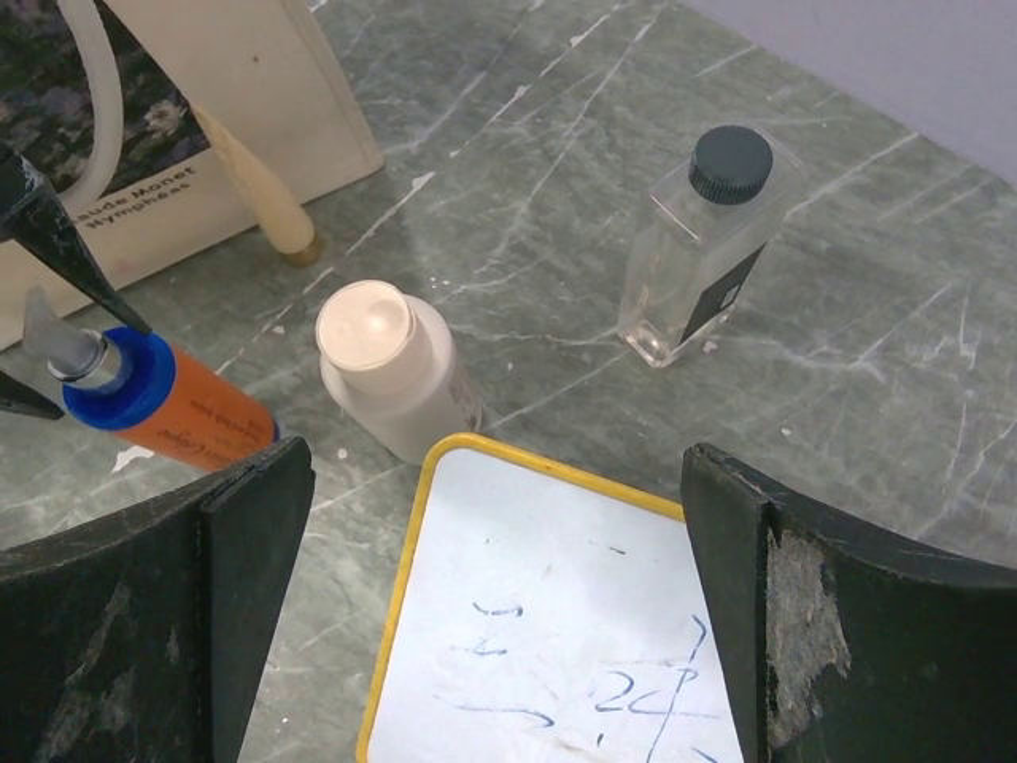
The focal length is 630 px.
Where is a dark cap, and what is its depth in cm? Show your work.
Location: (731, 164)
Edge pixels: (690, 165), (771, 165)
Apparent span = 771 - 690 = 81 px
Physical span: about 3.6 cm
Distance = focal length * physical span / apparent span = 630 * 3.6 / 81 = 28.0 cm
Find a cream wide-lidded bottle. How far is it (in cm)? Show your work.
Location: (390, 374)
Edge pixels: (335, 401), (452, 336)
Apparent span = sqrt((452 - 335)^2 + (401 - 336)^2) = 134 px
Physical span: about 6.8 cm
Distance = focal length * physical span / apparent span = 630 * 6.8 / 134 = 32.0 cm
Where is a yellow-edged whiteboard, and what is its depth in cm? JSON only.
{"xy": [556, 620], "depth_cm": 28.8}
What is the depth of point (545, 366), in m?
0.443
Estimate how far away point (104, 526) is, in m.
0.091
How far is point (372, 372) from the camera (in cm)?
28.7
